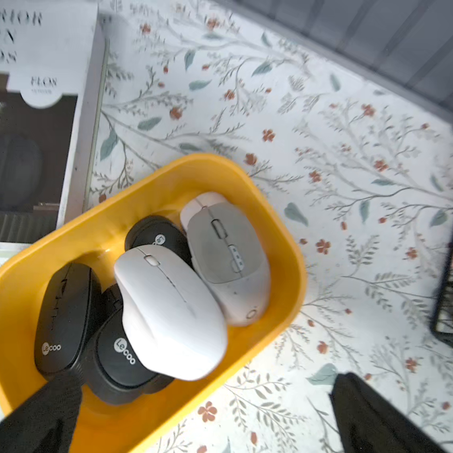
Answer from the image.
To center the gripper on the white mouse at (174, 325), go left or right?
Left.
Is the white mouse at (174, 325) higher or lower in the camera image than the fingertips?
Higher.
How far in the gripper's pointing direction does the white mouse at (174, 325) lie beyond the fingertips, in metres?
0.077 m.
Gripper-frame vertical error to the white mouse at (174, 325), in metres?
Down 0.048 m.
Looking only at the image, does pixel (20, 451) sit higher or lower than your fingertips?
Lower.
